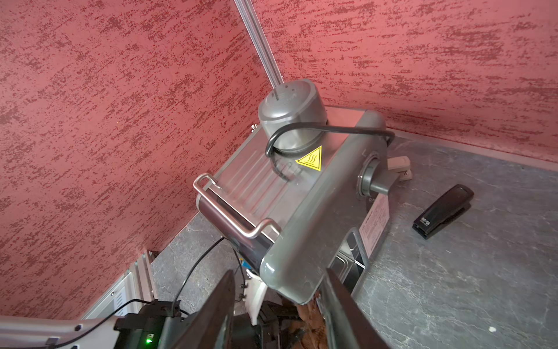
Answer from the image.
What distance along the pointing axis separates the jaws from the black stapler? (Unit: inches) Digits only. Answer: 8.4
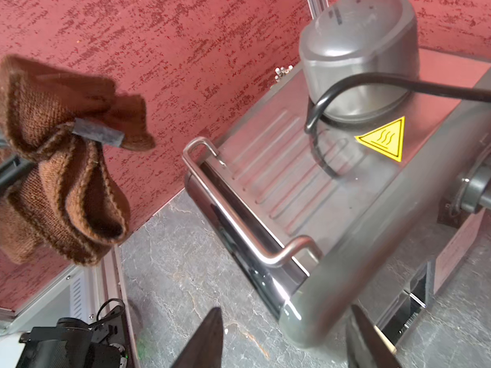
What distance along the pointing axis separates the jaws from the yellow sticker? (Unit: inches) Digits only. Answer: 3.7
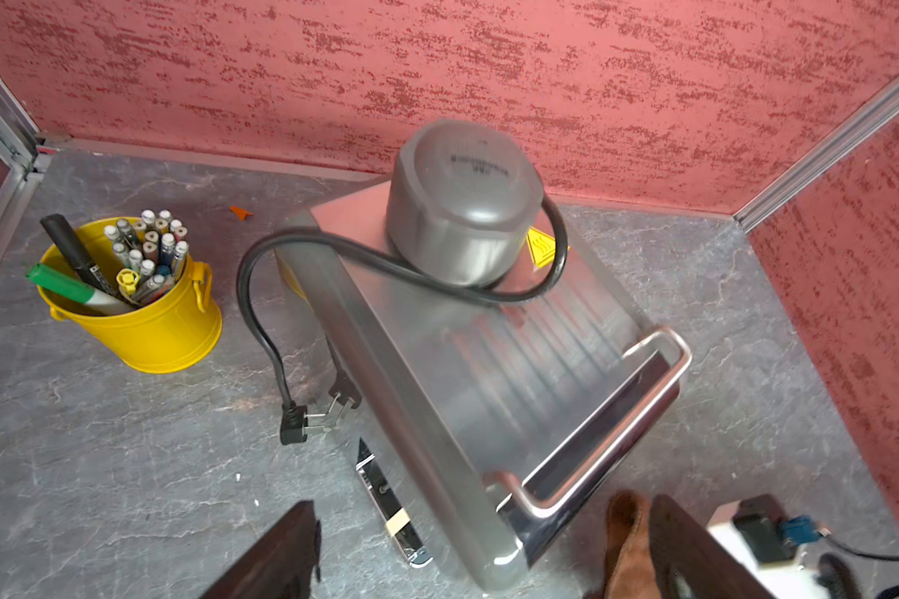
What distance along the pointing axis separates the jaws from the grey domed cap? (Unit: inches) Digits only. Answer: 4.3
